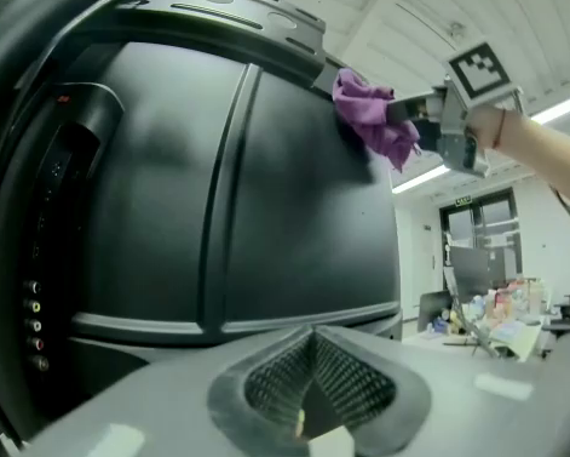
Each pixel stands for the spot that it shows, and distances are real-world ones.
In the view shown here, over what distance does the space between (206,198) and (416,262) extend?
14.036 feet

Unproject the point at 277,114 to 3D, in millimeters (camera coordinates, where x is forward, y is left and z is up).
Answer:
(208, 11, 141)

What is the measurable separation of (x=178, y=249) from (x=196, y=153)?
90mm

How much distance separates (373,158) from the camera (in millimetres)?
276

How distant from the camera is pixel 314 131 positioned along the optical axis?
0.228 metres

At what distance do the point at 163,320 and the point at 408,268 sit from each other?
403.7cm

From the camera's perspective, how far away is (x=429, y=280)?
3.284 metres

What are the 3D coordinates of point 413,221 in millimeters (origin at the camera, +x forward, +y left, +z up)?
(3428, -2794, 184)

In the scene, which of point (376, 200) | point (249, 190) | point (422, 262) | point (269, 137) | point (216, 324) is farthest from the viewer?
point (422, 262)

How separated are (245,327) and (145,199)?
0.137 m

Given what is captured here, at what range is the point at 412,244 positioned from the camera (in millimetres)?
3295

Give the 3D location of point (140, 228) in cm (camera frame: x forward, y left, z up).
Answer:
(13.1, 11.8, 0.1)

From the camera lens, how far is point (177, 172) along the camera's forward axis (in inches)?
5.94

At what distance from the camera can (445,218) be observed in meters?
3.596

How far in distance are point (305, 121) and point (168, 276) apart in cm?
23.5

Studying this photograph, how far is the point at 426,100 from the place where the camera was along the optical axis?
0.513 ft

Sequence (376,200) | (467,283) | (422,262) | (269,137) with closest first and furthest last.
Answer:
(269,137) < (376,200) < (467,283) < (422,262)

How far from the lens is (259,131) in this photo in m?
0.193

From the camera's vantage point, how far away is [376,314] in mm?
203

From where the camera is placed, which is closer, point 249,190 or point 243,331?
point 243,331

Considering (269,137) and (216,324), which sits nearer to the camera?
(216,324)

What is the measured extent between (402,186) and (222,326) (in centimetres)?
333.9

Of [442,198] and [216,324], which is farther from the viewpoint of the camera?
[442,198]
